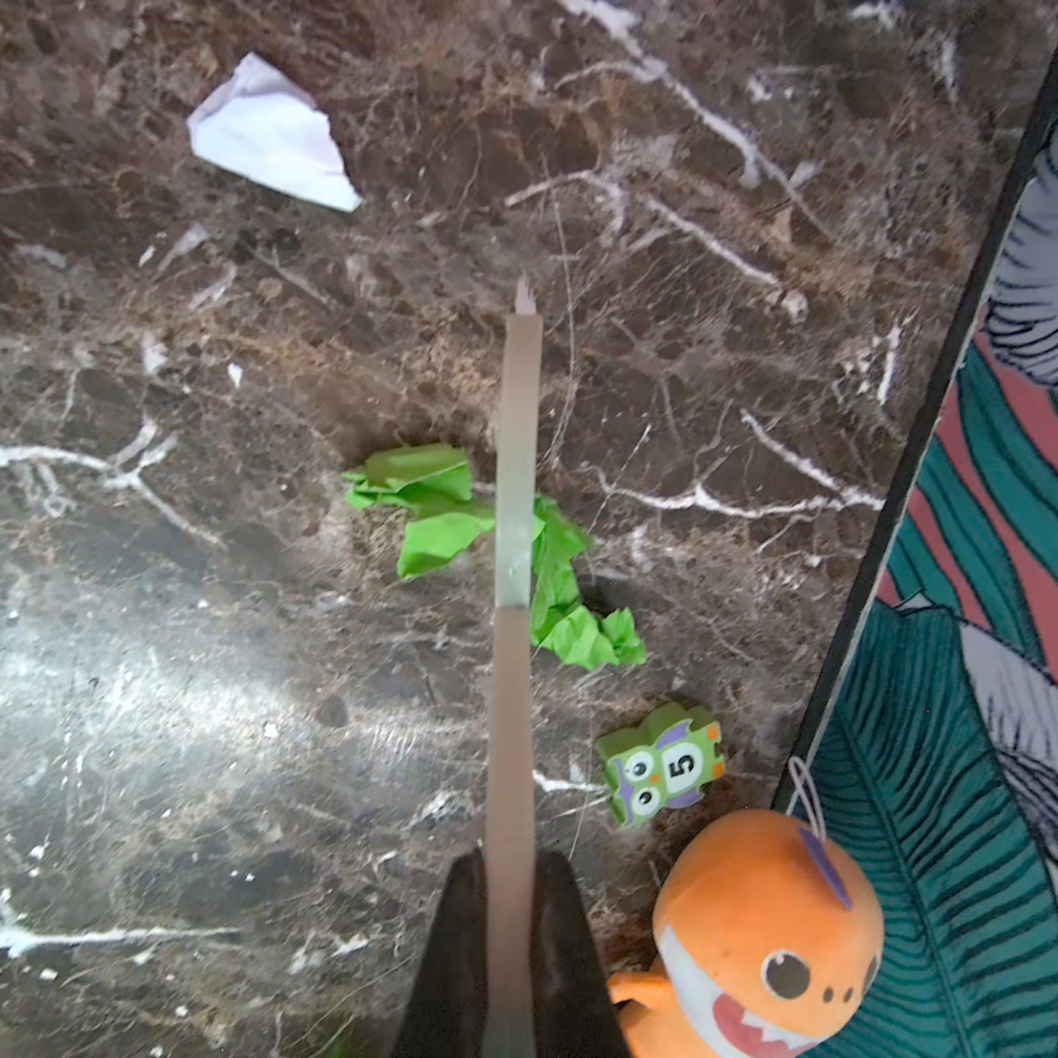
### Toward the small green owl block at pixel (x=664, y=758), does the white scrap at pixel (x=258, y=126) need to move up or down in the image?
down

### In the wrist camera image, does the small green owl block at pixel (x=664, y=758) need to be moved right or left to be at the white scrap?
left

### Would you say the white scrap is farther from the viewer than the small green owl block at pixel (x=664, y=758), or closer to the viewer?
closer

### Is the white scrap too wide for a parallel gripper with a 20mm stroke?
yep

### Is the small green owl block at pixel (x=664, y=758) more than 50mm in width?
yep

